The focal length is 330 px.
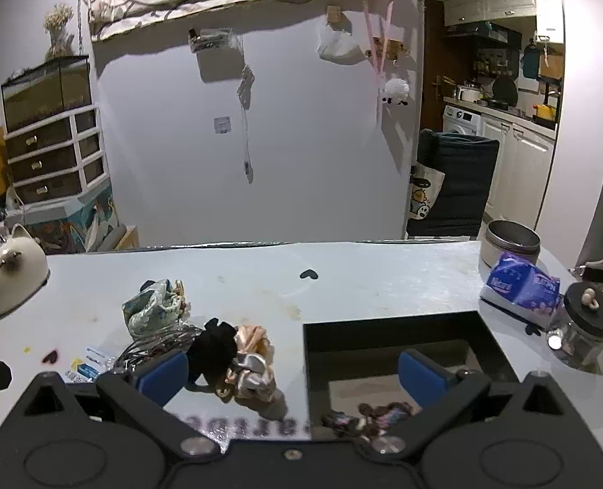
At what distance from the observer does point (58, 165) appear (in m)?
0.838

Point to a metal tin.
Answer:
(510,242)

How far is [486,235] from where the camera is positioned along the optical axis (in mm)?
521

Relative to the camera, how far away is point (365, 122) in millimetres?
1059

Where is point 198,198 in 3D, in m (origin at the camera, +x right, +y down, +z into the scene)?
(-0.387, -0.179, 1.174)

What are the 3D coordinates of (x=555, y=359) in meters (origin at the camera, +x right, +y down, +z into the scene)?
(0.351, 0.148, 0.323)

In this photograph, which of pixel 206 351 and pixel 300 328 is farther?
pixel 300 328

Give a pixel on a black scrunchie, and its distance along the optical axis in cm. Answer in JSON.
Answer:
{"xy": [215, 349], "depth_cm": 31.0}

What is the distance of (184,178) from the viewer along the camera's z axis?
113.6cm

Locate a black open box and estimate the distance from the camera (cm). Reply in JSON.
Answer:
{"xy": [398, 340], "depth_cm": 33.2}

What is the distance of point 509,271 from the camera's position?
0.407 meters

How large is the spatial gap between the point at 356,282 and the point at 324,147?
2.403ft

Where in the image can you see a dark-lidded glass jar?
(587,327)

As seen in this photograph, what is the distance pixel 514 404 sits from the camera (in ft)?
0.198

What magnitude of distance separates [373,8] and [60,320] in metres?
1.163

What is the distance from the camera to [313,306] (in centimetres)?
44.3

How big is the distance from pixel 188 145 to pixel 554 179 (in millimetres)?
1906

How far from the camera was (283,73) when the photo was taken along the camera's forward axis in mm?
968

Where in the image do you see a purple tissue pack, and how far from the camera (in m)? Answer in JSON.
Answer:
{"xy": [521, 286], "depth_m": 0.392}

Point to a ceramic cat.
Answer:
(9, 275)

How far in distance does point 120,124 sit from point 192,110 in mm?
286

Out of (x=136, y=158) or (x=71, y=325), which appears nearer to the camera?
(x=71, y=325)
